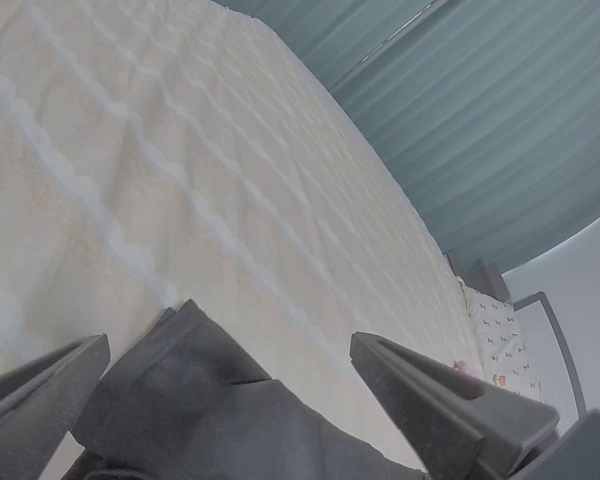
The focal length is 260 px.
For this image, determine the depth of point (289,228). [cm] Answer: Looks like 29.8 centimeters.
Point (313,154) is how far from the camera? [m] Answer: Around 0.477 meters.
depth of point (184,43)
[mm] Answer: The depth is 307 millimeters.
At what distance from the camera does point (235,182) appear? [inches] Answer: The camera is 10.0 inches from point (235,182).
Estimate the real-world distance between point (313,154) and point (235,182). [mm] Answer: 259 millimeters or so.
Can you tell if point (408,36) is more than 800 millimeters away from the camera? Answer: yep
